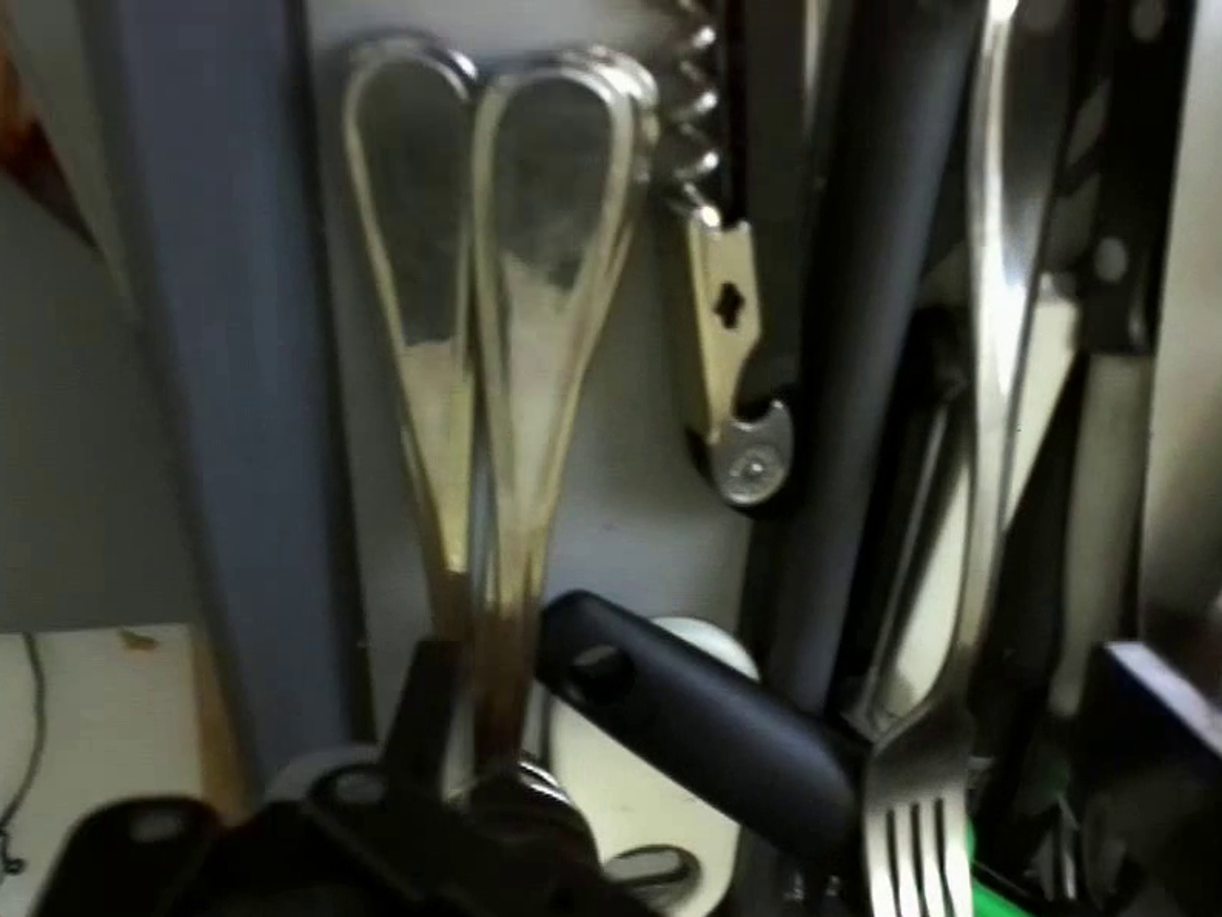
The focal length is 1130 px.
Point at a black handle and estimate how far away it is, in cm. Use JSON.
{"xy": [703, 711], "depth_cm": 22.7}
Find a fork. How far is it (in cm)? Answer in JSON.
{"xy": [926, 803], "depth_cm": 24.0}
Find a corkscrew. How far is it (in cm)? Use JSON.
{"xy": [726, 310], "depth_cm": 19.3}
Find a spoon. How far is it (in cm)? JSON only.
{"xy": [541, 202], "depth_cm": 17.8}
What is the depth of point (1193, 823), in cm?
13.1
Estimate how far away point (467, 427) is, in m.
0.20
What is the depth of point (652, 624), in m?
0.23
